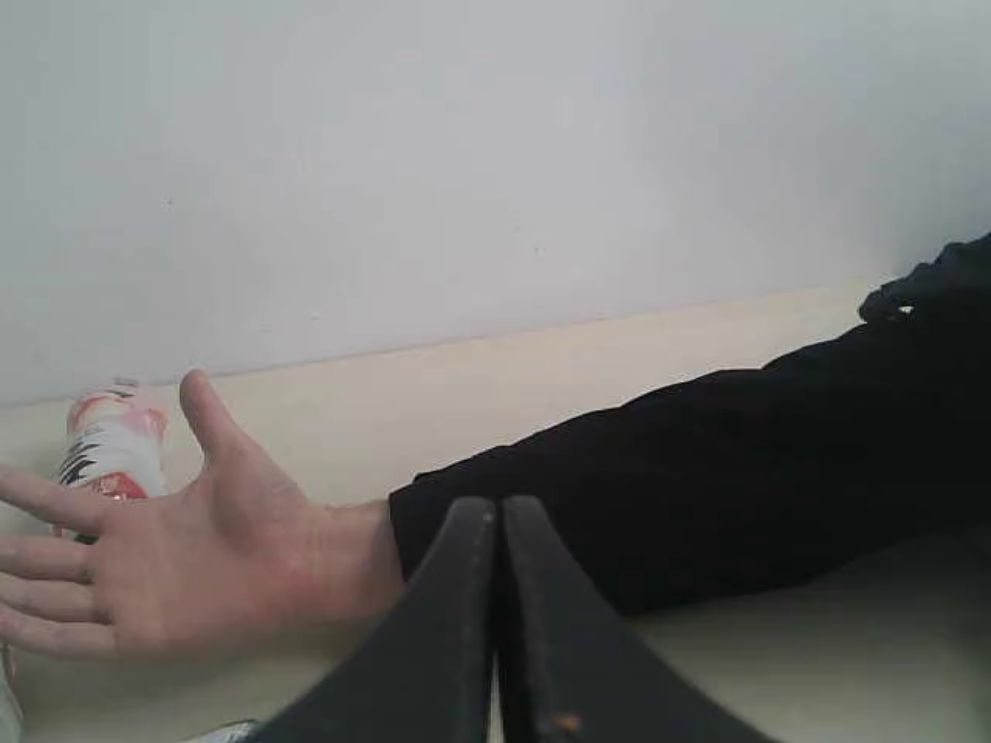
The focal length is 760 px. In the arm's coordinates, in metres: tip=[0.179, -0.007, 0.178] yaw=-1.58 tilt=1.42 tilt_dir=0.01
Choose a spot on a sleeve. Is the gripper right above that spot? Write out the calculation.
Sleeve: at (744, 482)
Going straight down, the gripper lands: below the image
Offset right in the image ≈ 0.090 m
Offset up in the image ≈ 0.167 m
Image right, in the arm's axes = (cos(yaw), sin(yaw)) = (cos(-1.58), sin(-1.58)) = (-0.009, -1.000)
Image up, in the arm's axes = (-sin(yaw), cos(yaw)) = (1.000, -0.009)
Move = offset right × image right + offset up × image up = 0.090 × (-0.009, -1.000) + 0.167 × (1.000, -0.009) = (0.166, -0.092) m
Goal = tip + move = (0.179, -0.007) + (0.166, -0.092) = (0.345, -0.099) m
Distance to move = √(0.166² + (-0.092)²) = 0.190 m
Lined up (within 0.02 m)? 0.190 ≥ 0.02, so no
